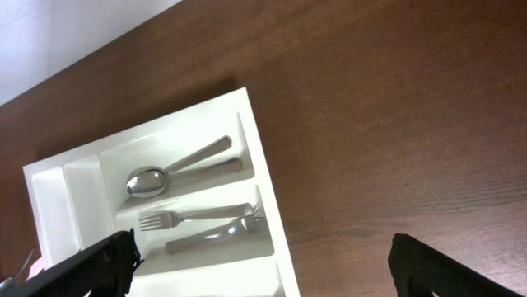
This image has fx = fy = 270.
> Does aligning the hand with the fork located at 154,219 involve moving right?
no
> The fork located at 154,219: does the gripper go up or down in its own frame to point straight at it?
down
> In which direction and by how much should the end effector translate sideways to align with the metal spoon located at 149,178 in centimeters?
left by 18 cm
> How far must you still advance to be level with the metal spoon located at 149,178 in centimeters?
29 cm
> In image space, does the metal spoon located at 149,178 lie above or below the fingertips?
above
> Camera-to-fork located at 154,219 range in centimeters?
43 cm
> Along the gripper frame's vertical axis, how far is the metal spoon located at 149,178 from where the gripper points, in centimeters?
down by 15 cm
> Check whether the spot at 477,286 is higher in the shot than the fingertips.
no
